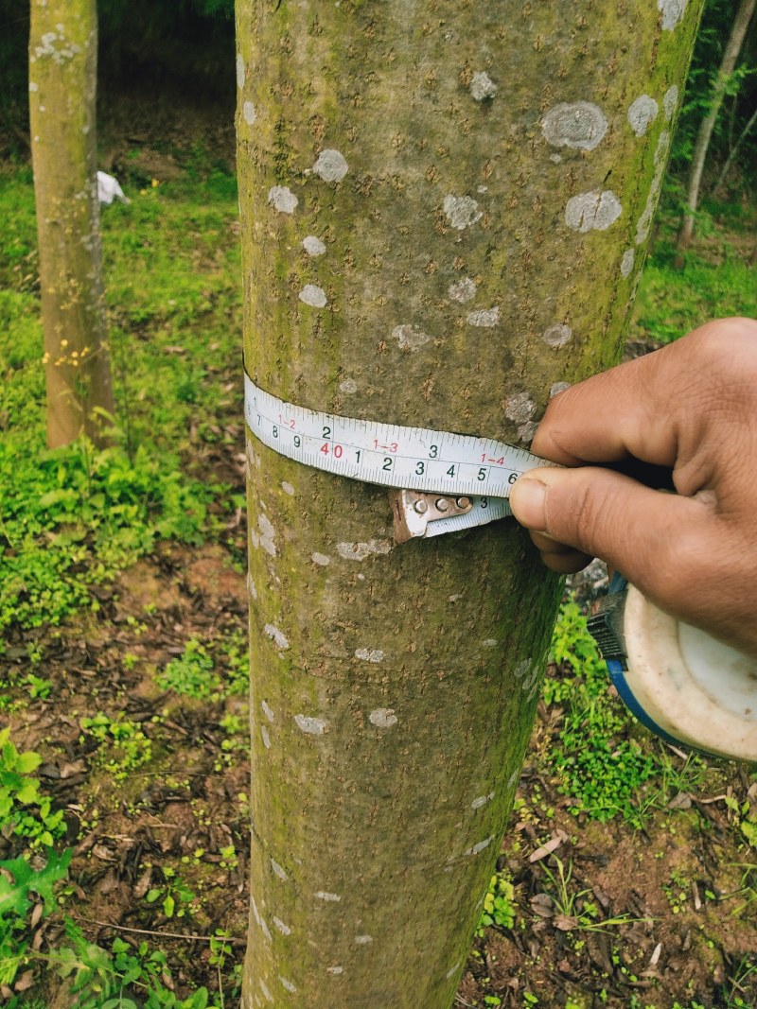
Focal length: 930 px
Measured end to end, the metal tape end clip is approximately 1.0in.
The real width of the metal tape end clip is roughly 0.6in.
